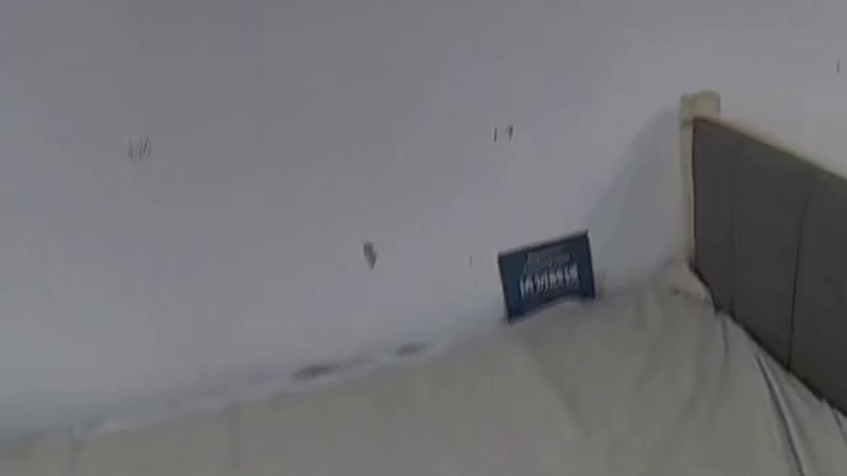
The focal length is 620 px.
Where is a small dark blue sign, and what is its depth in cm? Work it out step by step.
Location: (537, 275)
Edges: (503, 287), (593, 264)
Span in the image = sqrt((593 - 503)**2 + (287 - 264)**2) = 93 px
True span ~ 17.6 cm
Distance from the camera = focal length * true span / span in the image = 620 * 17.6 / 93 = 117.3 cm
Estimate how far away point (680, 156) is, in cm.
101.6
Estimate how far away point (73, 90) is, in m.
0.93
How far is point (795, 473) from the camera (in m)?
0.58
